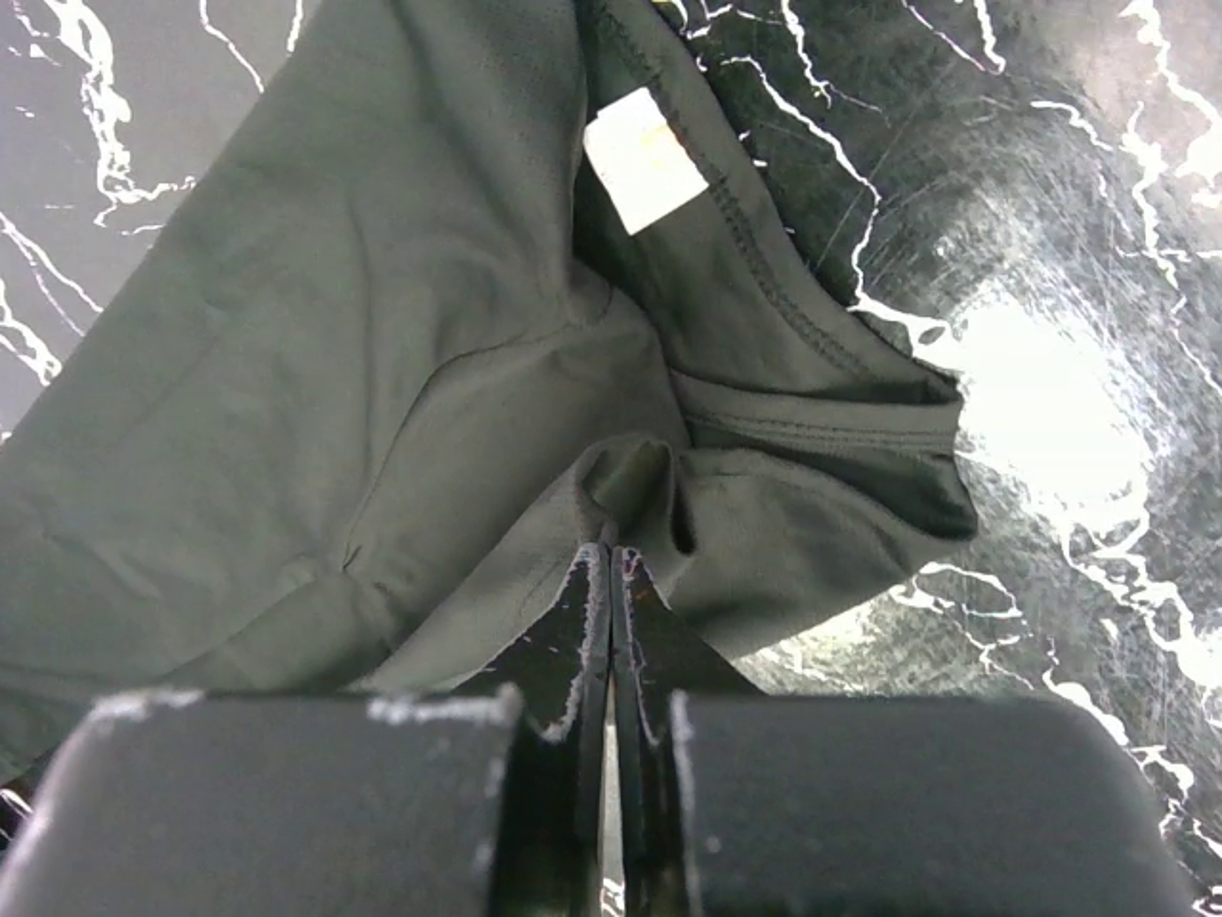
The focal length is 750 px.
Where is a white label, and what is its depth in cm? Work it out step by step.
Pixel: (642, 163)
Opposite edges: (607, 107), (669, 211)
Size in the image = sqrt((669 - 607)^2 + (211 - 107)^2) = 121 px
Actual size: about 3.1 cm
Distance = focal length * actual size / size in the image = 750 * 3.1 / 121 = 19.2 cm
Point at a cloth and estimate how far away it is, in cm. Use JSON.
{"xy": [396, 371], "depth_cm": 24.7}
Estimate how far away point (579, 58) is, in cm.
18.4
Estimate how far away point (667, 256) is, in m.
0.20
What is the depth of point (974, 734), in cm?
3.3
